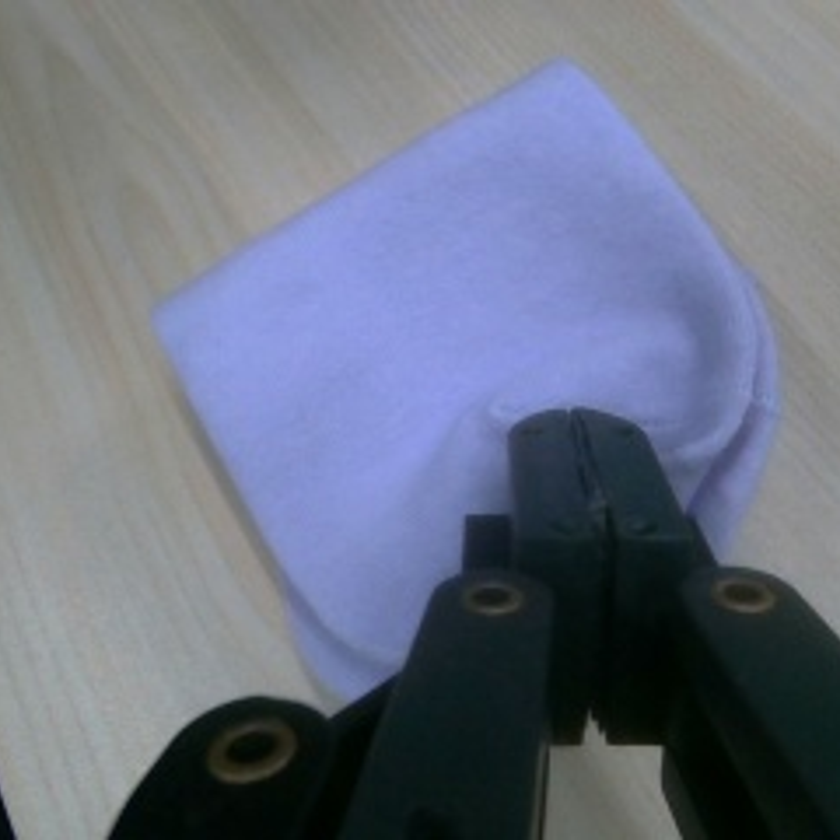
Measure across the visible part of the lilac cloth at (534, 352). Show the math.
Actual size ≈ 7.7 cm
Edge pixels: (234, 488), (736, 262)
Apparent size = sqrt((736 - 234)^2 + (488 - 262)^2) = 551 px
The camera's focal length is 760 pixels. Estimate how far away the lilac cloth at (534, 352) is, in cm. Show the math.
Depth = focal length * actual size / apparent size = 760 * 7.7 / 551 = 10.6 cm
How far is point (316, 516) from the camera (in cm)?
10.5
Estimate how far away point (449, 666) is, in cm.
5.9
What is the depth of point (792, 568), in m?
0.126
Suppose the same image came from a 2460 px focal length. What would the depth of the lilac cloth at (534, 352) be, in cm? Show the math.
Depth = focal length * actual size / apparent size = 2460 * 7.7 / 551 = 34.4 cm
